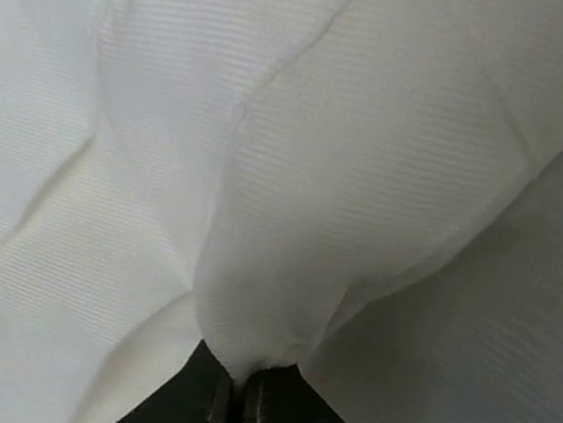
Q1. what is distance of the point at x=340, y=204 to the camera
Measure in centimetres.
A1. 10.0 centimetres

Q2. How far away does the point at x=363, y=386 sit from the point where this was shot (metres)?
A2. 0.129 metres

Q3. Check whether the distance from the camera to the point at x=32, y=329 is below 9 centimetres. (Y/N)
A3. N

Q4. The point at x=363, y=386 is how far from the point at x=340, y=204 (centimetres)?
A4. 5.0 centimetres

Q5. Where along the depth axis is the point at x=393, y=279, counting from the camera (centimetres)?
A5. 10.6 centimetres

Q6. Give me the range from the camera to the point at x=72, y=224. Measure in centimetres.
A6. 14.1 centimetres

